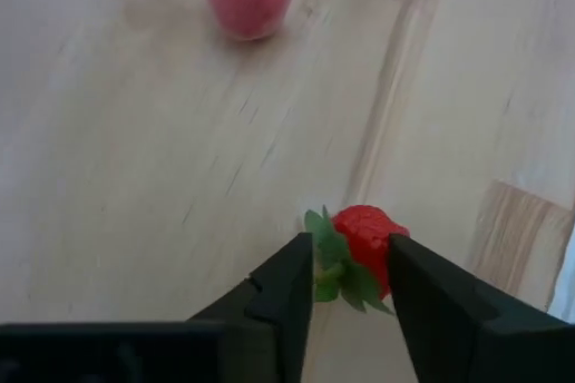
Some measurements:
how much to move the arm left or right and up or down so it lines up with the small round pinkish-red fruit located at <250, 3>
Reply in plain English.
3 centimetres to the left and 7 centimetres up in the gripper's own frame.

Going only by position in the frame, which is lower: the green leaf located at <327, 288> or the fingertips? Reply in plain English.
In the frame, the green leaf located at <327, 288> appears lower than the fingertips.

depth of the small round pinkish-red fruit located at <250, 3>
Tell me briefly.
Approximately 13 centimetres.

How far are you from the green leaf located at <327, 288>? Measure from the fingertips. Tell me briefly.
Roughly 2 centimetres.

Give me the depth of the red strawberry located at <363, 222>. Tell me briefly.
12 centimetres or so.

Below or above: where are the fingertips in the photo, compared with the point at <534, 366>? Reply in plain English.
The fingertips appear above the point at <534, 366> in the photo.

